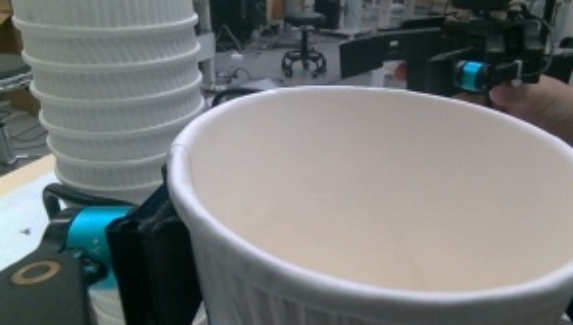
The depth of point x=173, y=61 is 8 inches.
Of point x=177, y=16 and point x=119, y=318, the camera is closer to point x=177, y=16.
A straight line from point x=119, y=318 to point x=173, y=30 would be 7 inches long.
